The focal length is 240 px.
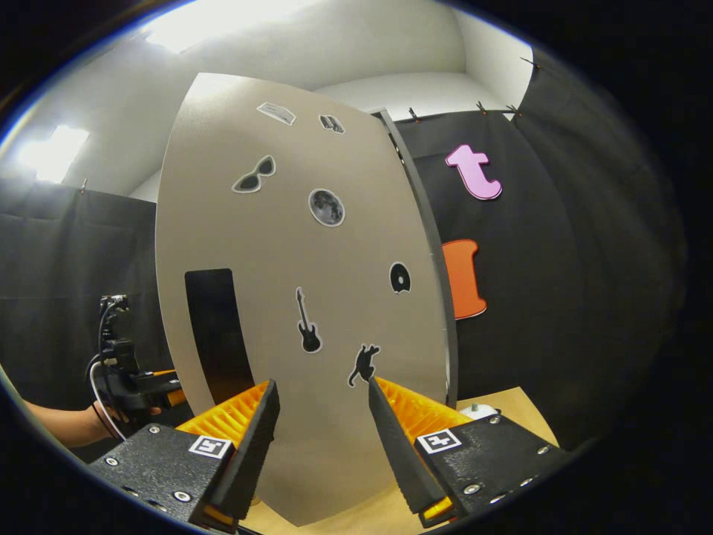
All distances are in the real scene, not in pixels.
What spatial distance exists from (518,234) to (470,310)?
0.343 m

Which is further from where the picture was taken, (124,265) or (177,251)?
(124,265)

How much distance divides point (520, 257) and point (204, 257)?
85.9cm

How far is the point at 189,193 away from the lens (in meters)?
0.137

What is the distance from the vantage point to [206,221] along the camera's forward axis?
0.479 feet

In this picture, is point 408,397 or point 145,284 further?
point 145,284

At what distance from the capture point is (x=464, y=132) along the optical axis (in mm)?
753

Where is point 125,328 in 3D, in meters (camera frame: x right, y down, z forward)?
(-1.055, 0.322, 0.677)

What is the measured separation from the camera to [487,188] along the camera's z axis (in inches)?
28.24

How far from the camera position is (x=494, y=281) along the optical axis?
0.695 m

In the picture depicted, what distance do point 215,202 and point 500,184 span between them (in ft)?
2.933

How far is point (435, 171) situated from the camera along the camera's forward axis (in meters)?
0.771

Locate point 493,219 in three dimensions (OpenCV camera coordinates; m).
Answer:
(0.477, -0.184, 0.707)

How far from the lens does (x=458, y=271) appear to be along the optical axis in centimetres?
73.0

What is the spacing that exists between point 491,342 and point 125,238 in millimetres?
1601

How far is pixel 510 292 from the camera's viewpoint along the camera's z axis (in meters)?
0.677

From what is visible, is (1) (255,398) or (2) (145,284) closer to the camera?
(1) (255,398)

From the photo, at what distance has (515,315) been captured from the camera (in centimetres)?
66.6

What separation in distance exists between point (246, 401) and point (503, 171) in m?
0.996

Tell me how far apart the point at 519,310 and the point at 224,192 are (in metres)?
0.866

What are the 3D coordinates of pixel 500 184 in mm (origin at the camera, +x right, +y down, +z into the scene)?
(537, -336, 705)
